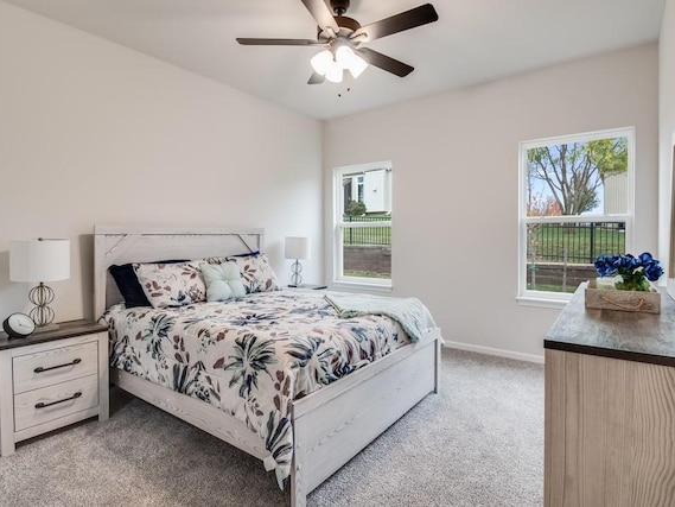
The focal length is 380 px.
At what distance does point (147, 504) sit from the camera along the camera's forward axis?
1795mm

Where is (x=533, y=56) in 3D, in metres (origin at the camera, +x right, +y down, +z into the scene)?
(1.66, -1.67, 3.16)

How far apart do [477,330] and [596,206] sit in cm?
159

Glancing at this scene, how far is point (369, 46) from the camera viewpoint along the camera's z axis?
308 centimetres

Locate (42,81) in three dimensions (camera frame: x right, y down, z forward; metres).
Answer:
(-2.05, -1.20, 2.75)

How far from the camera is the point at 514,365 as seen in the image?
3.48 m

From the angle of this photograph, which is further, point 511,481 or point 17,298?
point 17,298

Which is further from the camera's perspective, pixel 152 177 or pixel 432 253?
pixel 432 253

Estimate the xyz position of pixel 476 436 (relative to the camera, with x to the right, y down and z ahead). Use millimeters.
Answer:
(852, 1118, 2301)

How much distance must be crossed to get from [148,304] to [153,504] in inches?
56.7

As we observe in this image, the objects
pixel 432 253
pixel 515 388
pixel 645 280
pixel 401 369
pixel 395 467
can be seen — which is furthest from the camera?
pixel 432 253

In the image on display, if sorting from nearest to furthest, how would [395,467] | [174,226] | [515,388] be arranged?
[395,467]
[515,388]
[174,226]

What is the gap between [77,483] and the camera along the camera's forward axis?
1963mm

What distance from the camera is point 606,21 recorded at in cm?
265

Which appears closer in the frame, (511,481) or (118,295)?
(511,481)

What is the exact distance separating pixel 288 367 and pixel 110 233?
7.00 feet

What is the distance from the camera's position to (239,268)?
3.48 metres

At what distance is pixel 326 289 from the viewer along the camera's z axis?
182 inches

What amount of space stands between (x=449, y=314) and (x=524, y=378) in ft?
3.42

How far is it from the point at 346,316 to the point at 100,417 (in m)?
1.80

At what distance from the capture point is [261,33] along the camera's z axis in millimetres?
2892

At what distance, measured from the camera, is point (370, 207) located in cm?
476

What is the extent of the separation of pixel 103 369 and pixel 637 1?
4283 millimetres
